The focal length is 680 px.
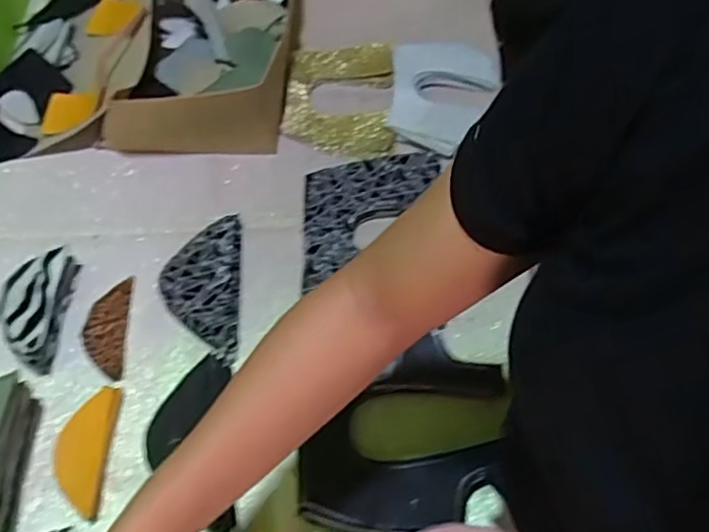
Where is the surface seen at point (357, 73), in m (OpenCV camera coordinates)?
(0.003, -0.237, 0.838)

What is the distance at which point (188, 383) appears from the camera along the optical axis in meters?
0.61

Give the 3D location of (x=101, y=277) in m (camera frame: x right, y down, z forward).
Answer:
(-0.261, 0.012, 0.699)

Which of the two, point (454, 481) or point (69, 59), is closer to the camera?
point (454, 481)

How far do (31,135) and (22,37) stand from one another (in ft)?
0.50

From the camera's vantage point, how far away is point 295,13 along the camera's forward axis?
2.601 ft

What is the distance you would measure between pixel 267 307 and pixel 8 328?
239 millimetres

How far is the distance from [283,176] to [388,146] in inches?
4.80

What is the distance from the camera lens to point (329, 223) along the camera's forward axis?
0.69 m

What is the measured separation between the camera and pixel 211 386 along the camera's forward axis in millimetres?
618

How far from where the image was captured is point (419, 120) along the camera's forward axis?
0.78 m

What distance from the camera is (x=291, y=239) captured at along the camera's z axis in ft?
2.36

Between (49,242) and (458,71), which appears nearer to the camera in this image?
(49,242)

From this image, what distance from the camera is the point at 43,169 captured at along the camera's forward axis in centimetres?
77.3

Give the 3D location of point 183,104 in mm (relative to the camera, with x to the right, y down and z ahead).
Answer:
(-180, -170, 715)

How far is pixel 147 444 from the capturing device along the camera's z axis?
0.59 meters

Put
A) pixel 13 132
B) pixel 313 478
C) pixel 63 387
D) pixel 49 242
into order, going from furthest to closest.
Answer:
pixel 13 132 > pixel 49 242 > pixel 63 387 > pixel 313 478

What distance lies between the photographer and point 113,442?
60.7cm

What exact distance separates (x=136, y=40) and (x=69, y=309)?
310 mm

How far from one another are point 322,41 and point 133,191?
308mm

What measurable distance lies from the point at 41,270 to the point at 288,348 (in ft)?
1.18

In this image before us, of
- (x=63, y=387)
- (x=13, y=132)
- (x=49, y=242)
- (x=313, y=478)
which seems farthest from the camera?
(x=13, y=132)

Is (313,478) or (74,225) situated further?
(74,225)
